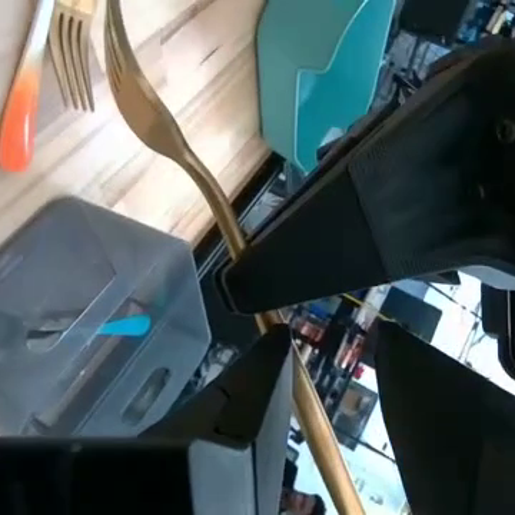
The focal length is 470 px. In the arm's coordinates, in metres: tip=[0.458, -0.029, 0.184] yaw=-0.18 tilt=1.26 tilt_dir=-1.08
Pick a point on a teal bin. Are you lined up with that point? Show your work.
Teal bin: pixel (321, 36)
Where the gripper would land if it went straight down: (275, 307)
Gap right in the image: about 0.251 m
Gap up in the image: about -0.171 m, after correcting for the viewing angle (in raw pixels, the point is above the landing spot)
Image right, in the arm's axes = (cos(yaw), sin(yaw)) = (cos(-0.18), sin(-0.18)) = (0.984, -0.179)
Image up, in the arm's axes = (-sin(yaw), cos(yaw)) = (0.179, 0.984)
Move = gap right * image right + gap up * image up = 0.251 * (0.984, -0.179) + (-0.171) * (0.179, 0.984) = (0.216, -0.213) m
Target = tip + move = (0.458, -0.029) + (0.216, -0.213) = (0.674, -0.242) m
Length of the move = sqrt(0.216^2 + (-0.213)^2) = 0.303 m
Lined up (within 0.02 m)? 0.303 >= 0.02, so no
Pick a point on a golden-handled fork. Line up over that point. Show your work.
Golden-handled fork: pixel (70, 27)
Where the gripper would land if it went straight down: (275, 307)
Gap right in the image: about 0.093 m, after correcting for the viewing angle (in raw pixels, the point is left of the landing spot)
Gap up in the image: about -0.063 m, after correcting for the viewing angle (in raw pixels, the point is above the landing spot)
Image right, in the arm's axes = (cos(yaw), sin(yaw)) = (cos(-0.18), sin(-0.18)) = (0.984, -0.179)
Image up, in the arm's axes = (-sin(yaw), cos(yaw)) = (0.179, 0.984)
Move = gap right * image right + gap up * image up = 0.093 * (0.984, -0.179) + (-0.063) * (0.179, 0.984) = (0.080, -0.079) m
Target = tip + move = (0.458, -0.029) + (0.080, -0.079) = (0.538, -0.108) m
Length of the move = sqrt(0.080^2 + (-0.079)^2) = 0.112 m
Already lined up (within 0.02 m)? 0.112 >= 0.02, so no
